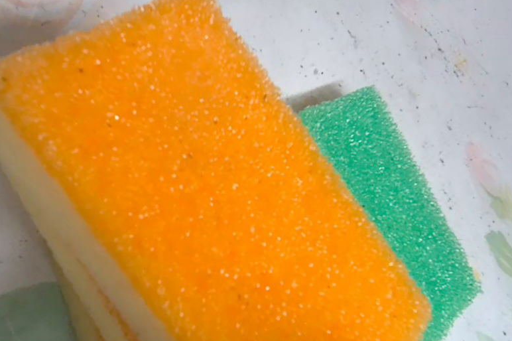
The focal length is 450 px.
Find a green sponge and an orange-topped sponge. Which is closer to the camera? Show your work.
Green sponge: at (353, 130), depth ≈ 22.3 cm
Orange-topped sponge: at (141, 130), depth ≈ 10.3 cm
Compare the depths: 10.3 < 22.3
Answer: orange-topped sponge
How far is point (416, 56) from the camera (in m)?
0.328
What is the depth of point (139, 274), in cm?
9.2
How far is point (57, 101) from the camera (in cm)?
9.4
